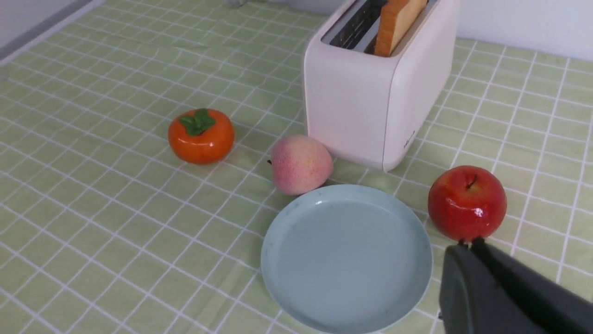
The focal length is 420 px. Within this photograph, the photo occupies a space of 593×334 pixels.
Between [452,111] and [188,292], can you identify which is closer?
[188,292]

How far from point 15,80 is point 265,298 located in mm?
732

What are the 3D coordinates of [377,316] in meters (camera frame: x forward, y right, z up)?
(0.426, 0.073, -0.143)

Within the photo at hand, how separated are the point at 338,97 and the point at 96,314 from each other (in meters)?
0.361

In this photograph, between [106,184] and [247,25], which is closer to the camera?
[106,184]

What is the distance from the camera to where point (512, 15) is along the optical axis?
686 millimetres

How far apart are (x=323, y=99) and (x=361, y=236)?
0.166m

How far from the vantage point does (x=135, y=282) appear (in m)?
0.487

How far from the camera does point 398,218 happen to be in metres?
0.496

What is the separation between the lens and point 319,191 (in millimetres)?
521

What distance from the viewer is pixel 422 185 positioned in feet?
1.753

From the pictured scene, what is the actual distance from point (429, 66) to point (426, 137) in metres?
0.125

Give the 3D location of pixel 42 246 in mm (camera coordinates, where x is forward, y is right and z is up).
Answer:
(539, -335, -91)

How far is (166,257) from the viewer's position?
505mm

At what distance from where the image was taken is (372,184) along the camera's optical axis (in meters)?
0.543

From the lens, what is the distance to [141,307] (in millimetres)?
464

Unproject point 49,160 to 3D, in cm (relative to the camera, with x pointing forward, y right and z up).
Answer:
(65.4, -39.6, 2.2)

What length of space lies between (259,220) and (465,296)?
45.0cm

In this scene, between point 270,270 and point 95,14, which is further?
point 95,14

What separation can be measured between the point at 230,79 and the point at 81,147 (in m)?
0.267

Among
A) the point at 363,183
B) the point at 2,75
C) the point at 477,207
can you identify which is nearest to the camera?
the point at 477,207

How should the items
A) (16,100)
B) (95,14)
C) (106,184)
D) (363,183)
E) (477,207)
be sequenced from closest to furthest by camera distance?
1. (477,207)
2. (363,183)
3. (106,184)
4. (16,100)
5. (95,14)

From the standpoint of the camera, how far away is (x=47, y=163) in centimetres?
64.8
